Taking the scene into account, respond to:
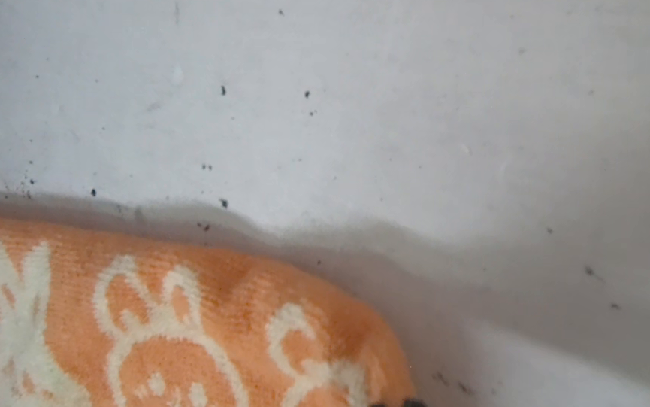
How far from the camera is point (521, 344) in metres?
0.11

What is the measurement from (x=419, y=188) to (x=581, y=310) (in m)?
0.04

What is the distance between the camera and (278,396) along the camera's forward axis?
0.452 ft

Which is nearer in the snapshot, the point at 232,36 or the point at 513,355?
the point at 513,355

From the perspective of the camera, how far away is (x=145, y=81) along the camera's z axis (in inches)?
5.99

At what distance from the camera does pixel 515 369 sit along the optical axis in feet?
0.37

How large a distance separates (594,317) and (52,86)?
0.17 m

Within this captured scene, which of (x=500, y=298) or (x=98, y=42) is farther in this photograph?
(x=98, y=42)

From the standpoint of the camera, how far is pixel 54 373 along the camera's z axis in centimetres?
18.6

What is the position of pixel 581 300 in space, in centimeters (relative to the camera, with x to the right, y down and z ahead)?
(5.4, 1.9, 10.2)

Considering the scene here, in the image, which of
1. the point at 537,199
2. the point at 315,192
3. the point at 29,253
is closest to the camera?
the point at 537,199

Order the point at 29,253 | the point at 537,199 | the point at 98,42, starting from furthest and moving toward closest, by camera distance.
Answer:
the point at 29,253 → the point at 98,42 → the point at 537,199

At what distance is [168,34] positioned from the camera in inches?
5.71

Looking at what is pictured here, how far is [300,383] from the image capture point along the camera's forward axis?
0.432ft

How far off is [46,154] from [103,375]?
68 mm

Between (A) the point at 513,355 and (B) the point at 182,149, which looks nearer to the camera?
(A) the point at 513,355

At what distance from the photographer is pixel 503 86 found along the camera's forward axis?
101mm

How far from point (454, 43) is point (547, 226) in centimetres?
4.2

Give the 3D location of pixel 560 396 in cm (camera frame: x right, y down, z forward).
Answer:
(5.1, 3.9, 10.8)

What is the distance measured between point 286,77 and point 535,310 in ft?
0.26

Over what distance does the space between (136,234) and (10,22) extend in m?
0.08

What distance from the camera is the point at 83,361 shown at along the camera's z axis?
177 mm

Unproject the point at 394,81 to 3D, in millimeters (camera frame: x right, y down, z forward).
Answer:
(17, -26, 113)
